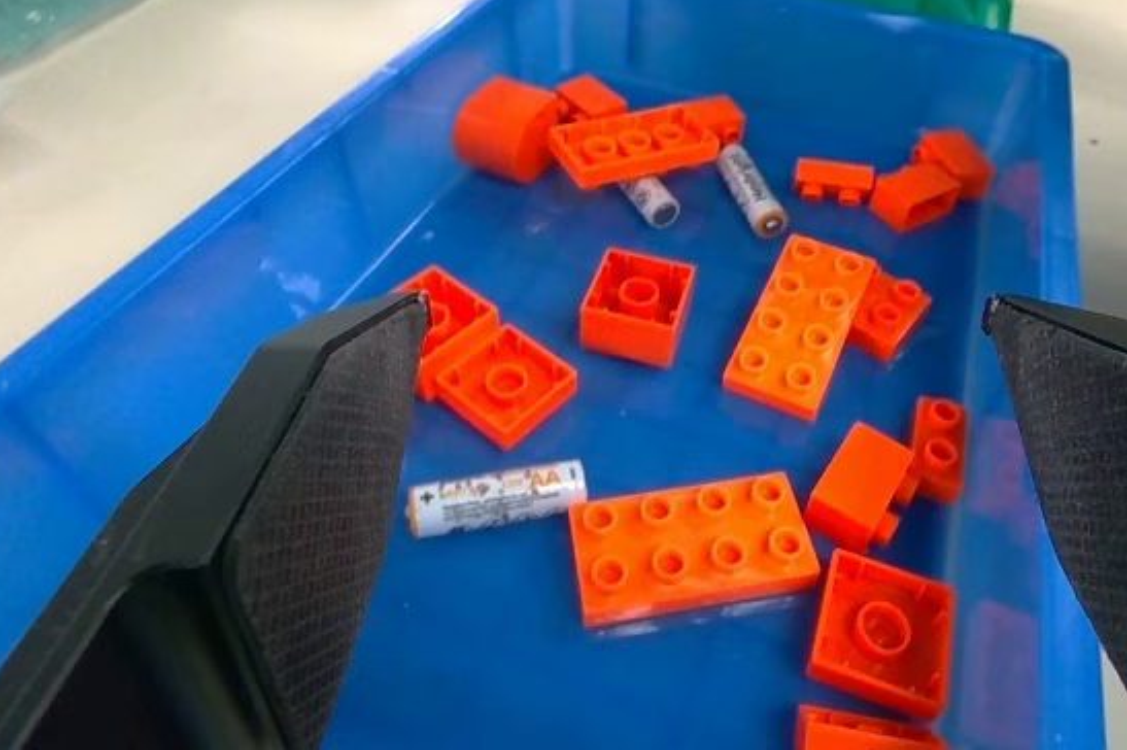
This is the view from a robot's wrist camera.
1. Please say whether the orange plate located at (713, 542) is narrow enough for gripper fingers that open to 39 mm. Write 1 for yes and 0 for no.
1
2. Horizontally in the image, is the battery on the left or the right of the orange plate located at (713, 542)?
Left
3. width of the battery less than 32 mm? Write 1 for yes and 0 for no.
1
